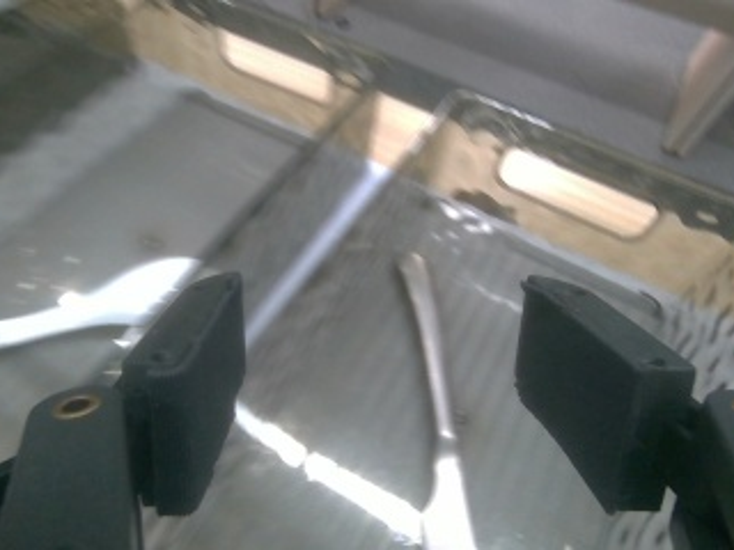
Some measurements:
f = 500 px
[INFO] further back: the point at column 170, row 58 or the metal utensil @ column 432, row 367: The point at column 170, row 58.
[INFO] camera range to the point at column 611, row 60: 172.5 cm.
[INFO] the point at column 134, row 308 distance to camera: 23.1 cm.
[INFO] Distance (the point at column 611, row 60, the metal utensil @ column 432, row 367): 184.2 cm.
